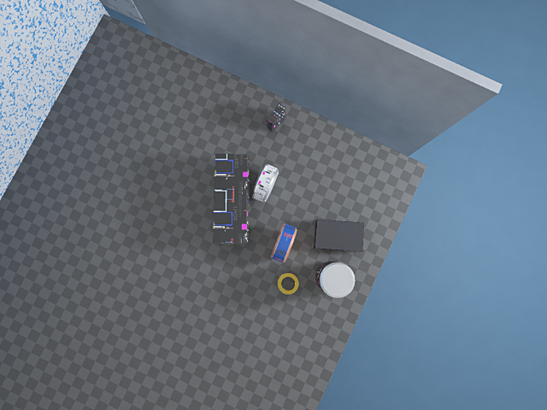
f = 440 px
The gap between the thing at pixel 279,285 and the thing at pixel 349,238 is 77 millimetres.
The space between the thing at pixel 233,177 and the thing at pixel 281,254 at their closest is 60 millimetres.
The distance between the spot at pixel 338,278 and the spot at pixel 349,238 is 117 millimetres.
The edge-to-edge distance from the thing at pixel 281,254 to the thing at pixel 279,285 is 29 millimetres.
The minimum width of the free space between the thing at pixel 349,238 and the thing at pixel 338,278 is 27 millimetres.
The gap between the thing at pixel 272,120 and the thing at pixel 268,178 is 89 millimetres.
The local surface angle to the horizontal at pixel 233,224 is 0 degrees.
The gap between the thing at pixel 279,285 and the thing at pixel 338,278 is 41 millimetres.
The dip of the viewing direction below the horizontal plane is 84 degrees.
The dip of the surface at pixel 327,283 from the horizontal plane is 1 degree.
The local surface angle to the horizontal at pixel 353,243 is 0 degrees.
